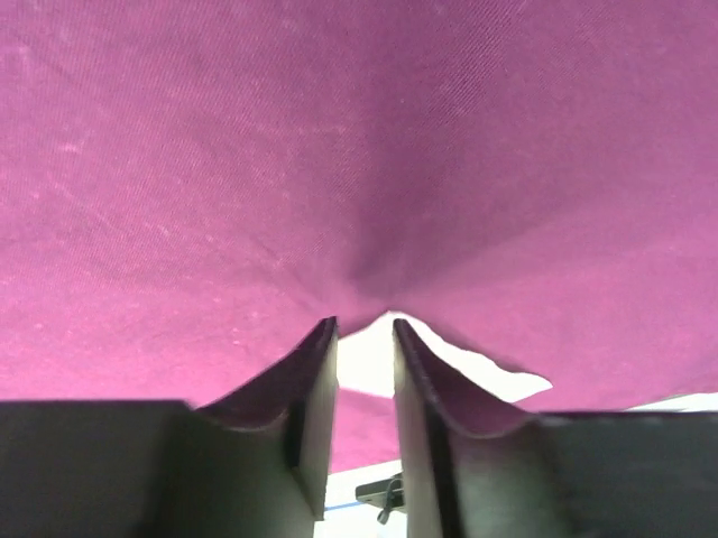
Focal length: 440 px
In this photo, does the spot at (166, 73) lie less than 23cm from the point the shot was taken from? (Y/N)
Y
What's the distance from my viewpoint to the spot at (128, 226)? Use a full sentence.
In camera coordinates, the spot at (128, 226) has a depth of 13.6cm.
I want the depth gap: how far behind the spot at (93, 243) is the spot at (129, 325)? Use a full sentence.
The front-to-back separation from the spot at (93, 243) back to the spot at (129, 325) is 3.6cm.
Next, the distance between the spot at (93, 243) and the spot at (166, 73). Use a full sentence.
The spot at (166, 73) lies at a distance from the spot at (93, 243) of about 6.9cm.
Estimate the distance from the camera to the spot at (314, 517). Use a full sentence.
In camera coordinates, the spot at (314, 517) has a depth of 9.3cm.
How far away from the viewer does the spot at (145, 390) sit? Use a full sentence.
Relative to the camera, the spot at (145, 390) sits at a depth of 22.2cm.
